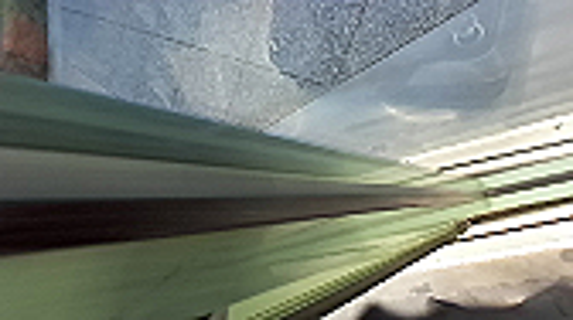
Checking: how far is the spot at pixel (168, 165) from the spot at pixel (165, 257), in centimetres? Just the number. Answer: 4.7
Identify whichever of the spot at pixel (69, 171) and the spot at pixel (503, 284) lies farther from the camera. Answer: spot at pixel (503, 284)
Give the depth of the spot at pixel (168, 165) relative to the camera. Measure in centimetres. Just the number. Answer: 16.5
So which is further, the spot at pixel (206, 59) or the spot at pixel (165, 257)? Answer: spot at pixel (206, 59)
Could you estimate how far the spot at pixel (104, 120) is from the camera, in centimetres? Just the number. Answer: 16.3
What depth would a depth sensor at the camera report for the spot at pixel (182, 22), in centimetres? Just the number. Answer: 133.7
